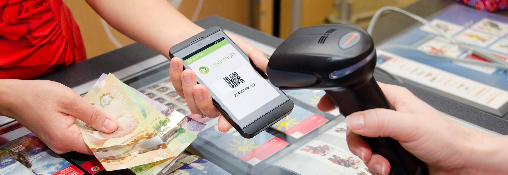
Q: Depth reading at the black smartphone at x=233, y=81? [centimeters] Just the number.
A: 66.1
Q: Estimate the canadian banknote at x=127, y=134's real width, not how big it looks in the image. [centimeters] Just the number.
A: 6.8
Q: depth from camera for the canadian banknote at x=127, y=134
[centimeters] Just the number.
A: 63.9
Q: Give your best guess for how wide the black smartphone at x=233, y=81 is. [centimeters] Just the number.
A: 6.3
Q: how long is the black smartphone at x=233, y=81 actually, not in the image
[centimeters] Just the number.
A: 13.6
